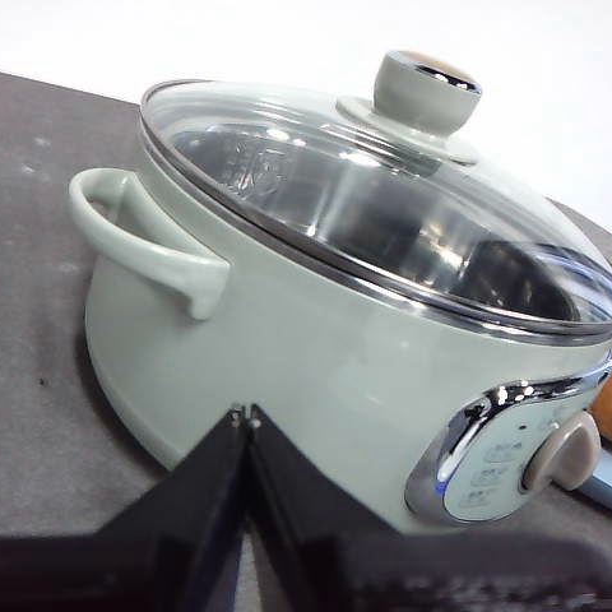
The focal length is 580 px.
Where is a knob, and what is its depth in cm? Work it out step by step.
Pixel: (565, 459)
Endpoints: (534, 490), (597, 428)
Apparent span = sqrt((597 - 534)**2 + (490 - 428)**2) = 88 px
Actual span ~ 3.5 cm
Depth = focal length * actual span / apparent span = 580 * 3.5 / 88 = 23.1 cm
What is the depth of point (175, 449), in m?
0.239
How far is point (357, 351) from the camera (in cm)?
19.4
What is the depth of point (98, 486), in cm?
25.0
